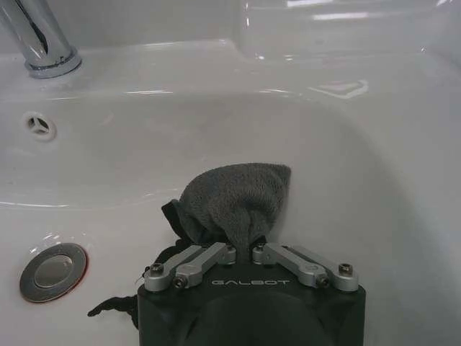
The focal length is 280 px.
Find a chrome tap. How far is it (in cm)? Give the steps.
Position in the image: (42, 39)
Edges: (17, 46), (57, 23)
Apparent span = sqrt((57 - 17)^2 + (46 - 23)^2) = 46 px
Actual span: about 4.2 cm
Distance = focal length * actual span / apparent span = 280 * 4.2 / 46 = 25.6 cm
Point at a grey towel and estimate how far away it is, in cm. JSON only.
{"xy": [235, 201], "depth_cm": 17.4}
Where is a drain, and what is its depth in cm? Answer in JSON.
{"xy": [52, 271], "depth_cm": 26.8}
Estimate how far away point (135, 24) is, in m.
0.28
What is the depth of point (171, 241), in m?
0.27
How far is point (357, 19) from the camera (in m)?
0.25
